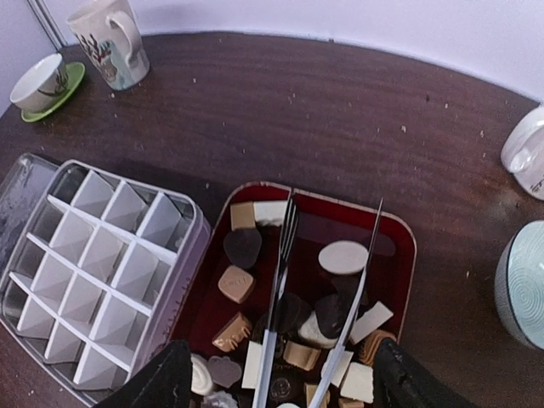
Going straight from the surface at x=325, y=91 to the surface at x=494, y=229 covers 251 millimetres.
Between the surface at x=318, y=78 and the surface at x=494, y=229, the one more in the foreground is the surface at x=494, y=229.
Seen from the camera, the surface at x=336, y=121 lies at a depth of 310 millimetres.
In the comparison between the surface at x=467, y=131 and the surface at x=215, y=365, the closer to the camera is the surface at x=215, y=365.
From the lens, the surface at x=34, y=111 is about 348 millimetres away.
